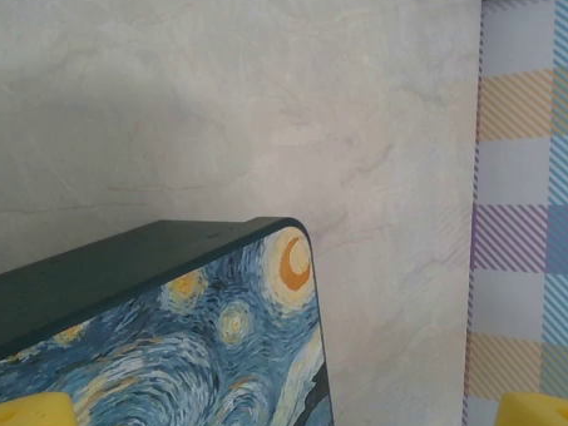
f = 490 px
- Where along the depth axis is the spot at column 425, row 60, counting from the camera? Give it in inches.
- Somewhere near 19.0 in.
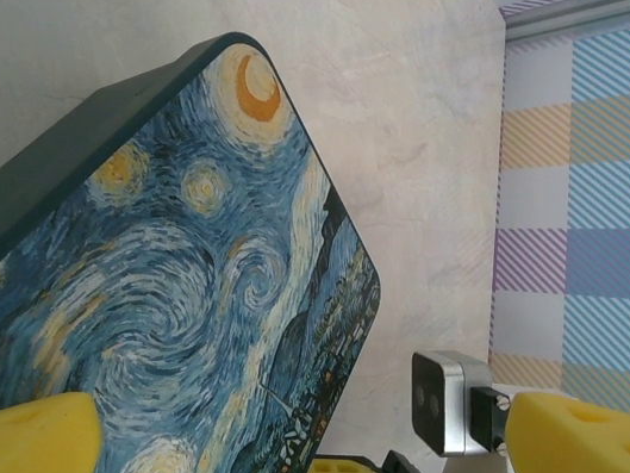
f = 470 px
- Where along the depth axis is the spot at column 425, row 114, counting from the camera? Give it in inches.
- Somewhere near 17.0 in.
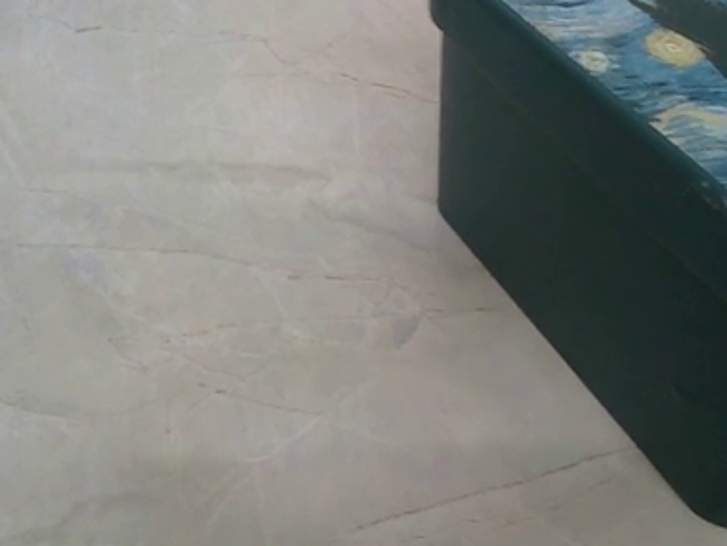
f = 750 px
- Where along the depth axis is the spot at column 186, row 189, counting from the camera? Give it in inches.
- Somewhere near 8.9 in.
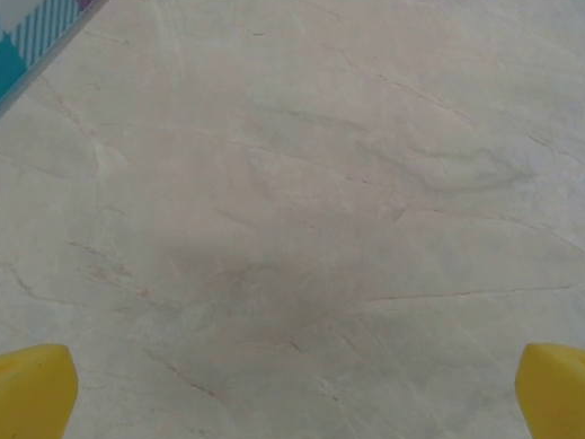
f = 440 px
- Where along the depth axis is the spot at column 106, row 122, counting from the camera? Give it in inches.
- Somewhere near 10.8 in.
